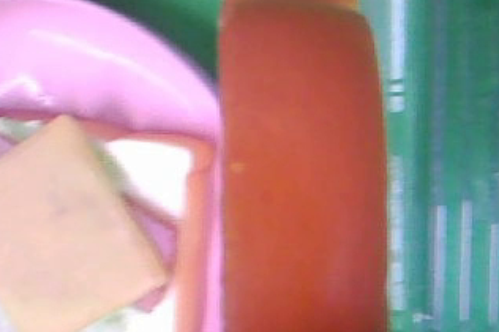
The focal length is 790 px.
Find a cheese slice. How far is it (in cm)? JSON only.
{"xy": [41, 226], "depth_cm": 33.3}
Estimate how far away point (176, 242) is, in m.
0.322
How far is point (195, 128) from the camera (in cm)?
33.1
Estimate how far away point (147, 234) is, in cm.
32.1
